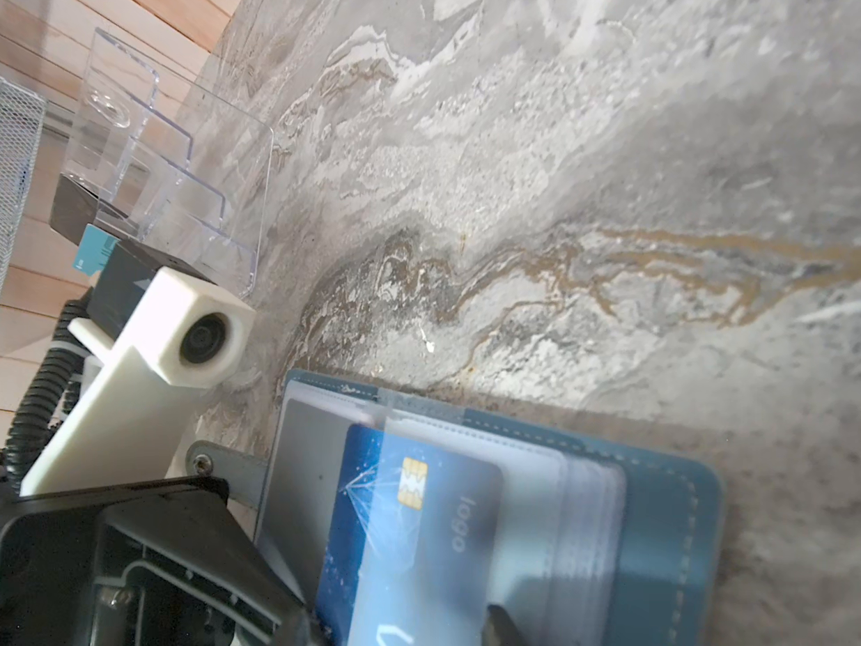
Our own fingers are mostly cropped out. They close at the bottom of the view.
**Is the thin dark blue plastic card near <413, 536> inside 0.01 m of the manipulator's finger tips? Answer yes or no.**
no

